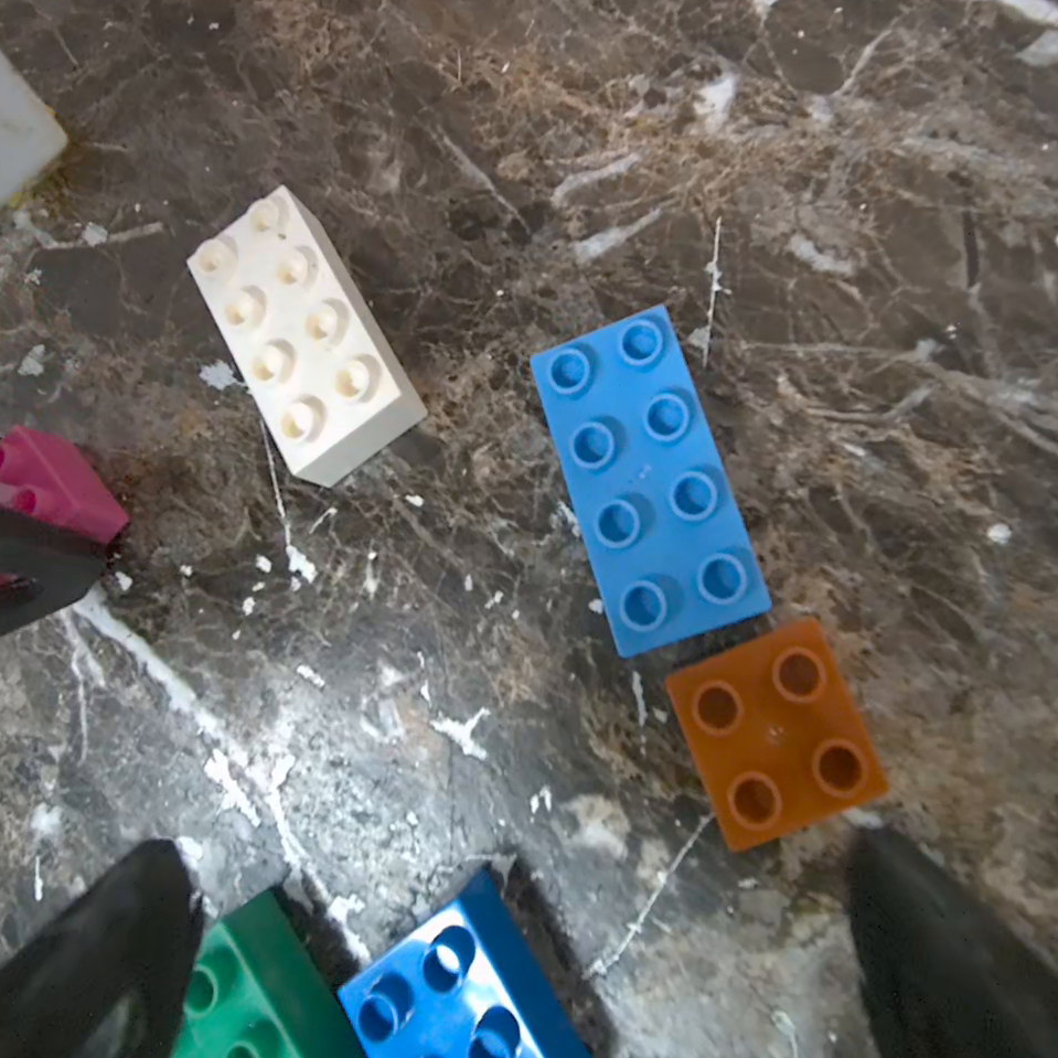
The way the green brick at pixel [256, 1019] must go, vertically in the frame, to land at the orange square is up.
Carrying the green brick at pixel [256, 1019] to the orange square means a horizontal move to the right in the frame.
If the green brick at pixel [256, 1019] were picked up and set down at the dark blue brick at pixel [473, 1012], it would have traveled across the image to the right.
In this shot, the vertical image direction of the orange square with respect to the dark blue brick at pixel [473, 1012] is up.
